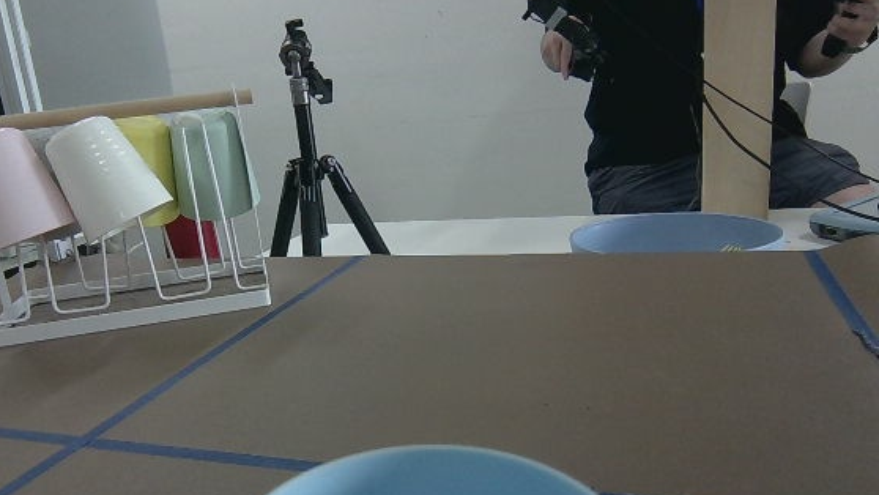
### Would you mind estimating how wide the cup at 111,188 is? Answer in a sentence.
In reality, the cup at 111,188 is 65 mm wide.

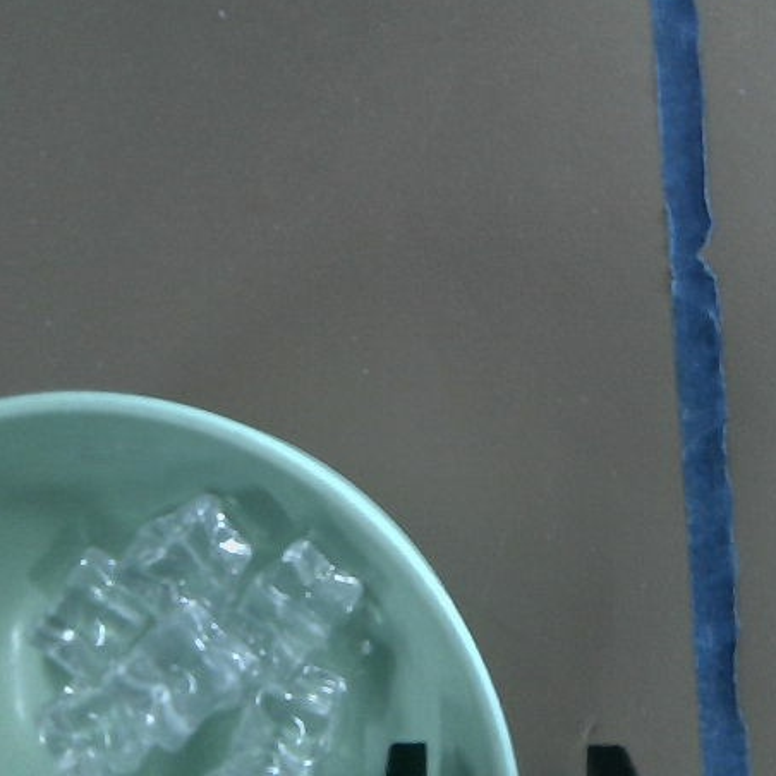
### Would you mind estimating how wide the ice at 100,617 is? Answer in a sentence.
In reality, the ice at 100,617 is 17 mm wide.

